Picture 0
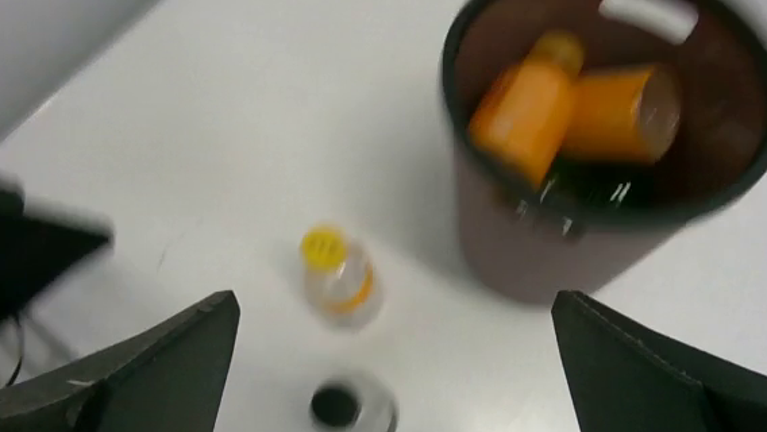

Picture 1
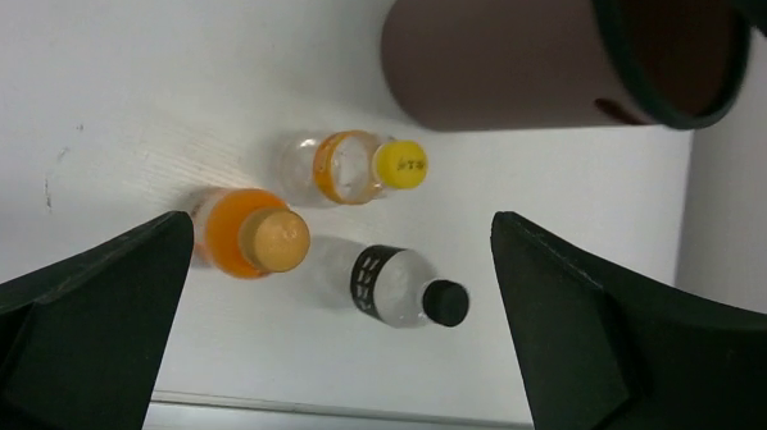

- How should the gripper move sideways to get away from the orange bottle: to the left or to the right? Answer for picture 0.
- Left.
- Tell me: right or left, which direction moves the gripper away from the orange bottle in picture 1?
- Right.
